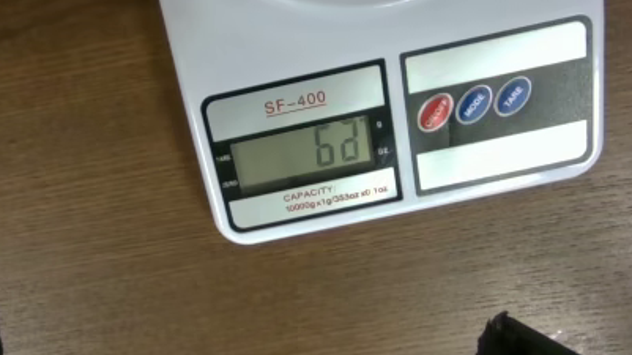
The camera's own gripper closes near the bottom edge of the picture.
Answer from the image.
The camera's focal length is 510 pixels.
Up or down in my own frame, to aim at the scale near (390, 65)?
Up.
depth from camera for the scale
About 18.4 cm.
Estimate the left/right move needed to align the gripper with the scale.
Right by 5.1 cm.
